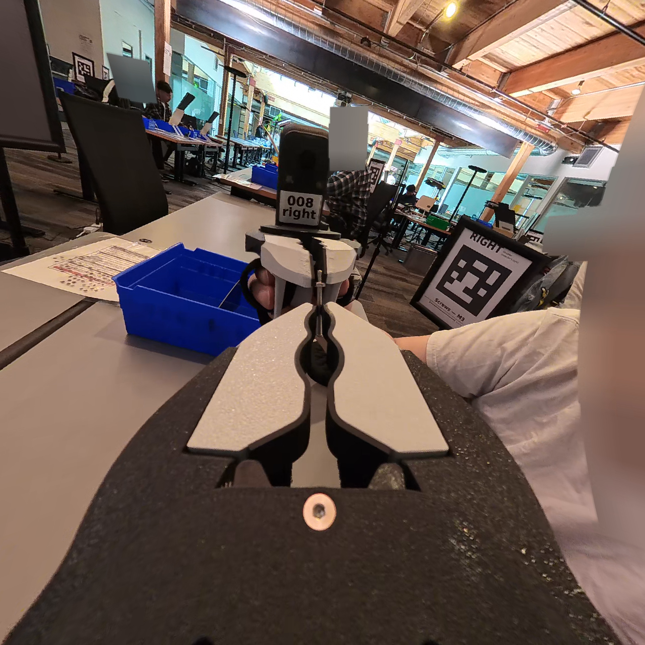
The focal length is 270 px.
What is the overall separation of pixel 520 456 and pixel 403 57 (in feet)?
20.621

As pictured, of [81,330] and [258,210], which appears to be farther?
[258,210]

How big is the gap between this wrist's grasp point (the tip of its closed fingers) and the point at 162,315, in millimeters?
367

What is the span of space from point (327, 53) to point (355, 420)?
21.682 feet

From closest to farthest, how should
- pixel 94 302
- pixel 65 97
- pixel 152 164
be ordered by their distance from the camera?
pixel 94 302 < pixel 65 97 < pixel 152 164

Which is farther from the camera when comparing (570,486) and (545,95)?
(545,95)

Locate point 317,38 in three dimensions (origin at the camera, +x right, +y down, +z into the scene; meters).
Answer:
(-0.073, -4.578, 4.362)

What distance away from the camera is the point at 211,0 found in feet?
14.145

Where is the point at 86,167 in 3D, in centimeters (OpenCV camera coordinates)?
(-79.5, -52.4, 91.3)

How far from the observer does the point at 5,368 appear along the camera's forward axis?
1.095 feet

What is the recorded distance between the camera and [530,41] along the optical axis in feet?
12.806

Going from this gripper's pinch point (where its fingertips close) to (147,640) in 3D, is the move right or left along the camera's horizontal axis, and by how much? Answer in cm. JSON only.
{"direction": "left", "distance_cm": 2.3}

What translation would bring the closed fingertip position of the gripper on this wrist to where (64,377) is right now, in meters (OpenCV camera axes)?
(-0.331, 0.079, 0.204)

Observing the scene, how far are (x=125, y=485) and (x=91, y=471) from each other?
1.028ft

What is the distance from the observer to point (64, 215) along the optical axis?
233.5cm

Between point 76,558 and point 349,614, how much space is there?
0.047 metres

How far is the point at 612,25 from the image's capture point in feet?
8.058

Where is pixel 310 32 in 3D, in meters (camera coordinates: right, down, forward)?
(-0.184, -4.591, 4.288)

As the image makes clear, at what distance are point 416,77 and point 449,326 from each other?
575.1 cm

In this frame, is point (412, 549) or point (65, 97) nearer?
point (412, 549)

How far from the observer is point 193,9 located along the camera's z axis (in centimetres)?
435.2

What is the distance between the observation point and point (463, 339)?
41.7 cm

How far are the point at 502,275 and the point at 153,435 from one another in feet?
2.776

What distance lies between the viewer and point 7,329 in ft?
1.251

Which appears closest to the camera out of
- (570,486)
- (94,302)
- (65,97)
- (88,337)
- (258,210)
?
(570,486)

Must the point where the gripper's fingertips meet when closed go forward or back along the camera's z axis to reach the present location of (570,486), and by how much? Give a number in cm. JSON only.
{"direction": "forward", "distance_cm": 15.8}

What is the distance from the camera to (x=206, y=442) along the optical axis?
65 mm
